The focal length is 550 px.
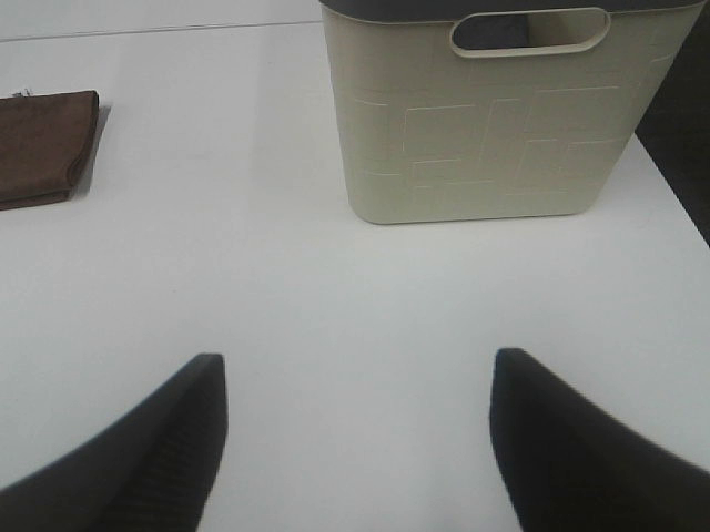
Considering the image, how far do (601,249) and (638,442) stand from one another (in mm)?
397

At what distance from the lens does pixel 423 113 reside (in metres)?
0.37

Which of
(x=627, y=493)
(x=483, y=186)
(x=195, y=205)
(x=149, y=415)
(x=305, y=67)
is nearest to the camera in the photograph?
(x=627, y=493)

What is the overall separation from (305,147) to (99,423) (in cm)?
29.7

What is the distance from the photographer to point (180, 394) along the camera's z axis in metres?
0.10

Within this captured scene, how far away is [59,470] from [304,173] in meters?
0.45

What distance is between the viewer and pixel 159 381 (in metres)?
0.38

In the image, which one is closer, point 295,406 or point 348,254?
point 295,406

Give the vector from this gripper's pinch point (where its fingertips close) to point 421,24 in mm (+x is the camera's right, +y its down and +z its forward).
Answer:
(37, -156, 192)

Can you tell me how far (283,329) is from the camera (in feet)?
1.33

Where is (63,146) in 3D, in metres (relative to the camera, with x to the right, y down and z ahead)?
(-0.269, -0.092, 0.517)

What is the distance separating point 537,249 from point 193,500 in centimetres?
39.4

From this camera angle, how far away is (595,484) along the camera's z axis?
76 millimetres

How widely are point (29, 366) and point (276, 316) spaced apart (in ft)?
0.57

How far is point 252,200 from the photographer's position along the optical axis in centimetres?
49.2

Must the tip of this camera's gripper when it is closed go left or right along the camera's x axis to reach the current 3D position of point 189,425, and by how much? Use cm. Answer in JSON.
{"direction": "left", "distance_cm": 2.8}

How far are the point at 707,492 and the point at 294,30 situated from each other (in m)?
0.68

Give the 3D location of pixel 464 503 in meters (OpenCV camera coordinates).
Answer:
(0.064, 0.151, 0.328)

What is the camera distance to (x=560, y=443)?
87 mm

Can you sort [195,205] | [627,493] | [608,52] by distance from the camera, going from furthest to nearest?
[195,205] > [608,52] > [627,493]

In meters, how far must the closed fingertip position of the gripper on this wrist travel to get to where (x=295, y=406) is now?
0.26

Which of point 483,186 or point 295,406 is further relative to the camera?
point 483,186

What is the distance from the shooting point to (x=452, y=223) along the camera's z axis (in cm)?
46.8

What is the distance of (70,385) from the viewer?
15.07 inches

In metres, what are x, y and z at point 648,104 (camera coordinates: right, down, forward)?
(0.197, -0.096, 0.377)

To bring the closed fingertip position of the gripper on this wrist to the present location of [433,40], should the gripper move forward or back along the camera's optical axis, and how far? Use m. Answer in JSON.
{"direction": "forward", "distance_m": 0.200}

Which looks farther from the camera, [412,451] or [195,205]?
[195,205]
